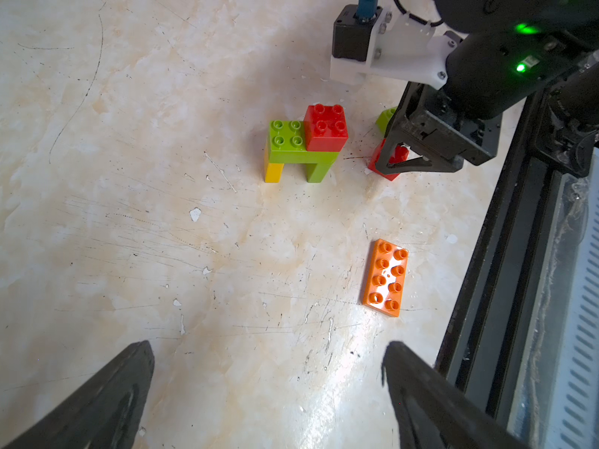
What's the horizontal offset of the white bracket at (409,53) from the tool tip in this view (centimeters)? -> 11.2 centimeters right.
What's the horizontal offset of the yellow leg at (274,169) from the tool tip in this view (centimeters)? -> 1.1 centimeters right.
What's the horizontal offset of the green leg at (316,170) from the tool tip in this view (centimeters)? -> 5.5 centimeters right.
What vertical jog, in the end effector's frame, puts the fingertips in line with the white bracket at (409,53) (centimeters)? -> 10.5 centimeters up.
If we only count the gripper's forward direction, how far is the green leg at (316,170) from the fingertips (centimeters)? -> 18.5 centimeters.
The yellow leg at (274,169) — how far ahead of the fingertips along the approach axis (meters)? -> 0.182 meters.
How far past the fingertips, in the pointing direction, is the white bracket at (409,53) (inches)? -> 6.4 inches.
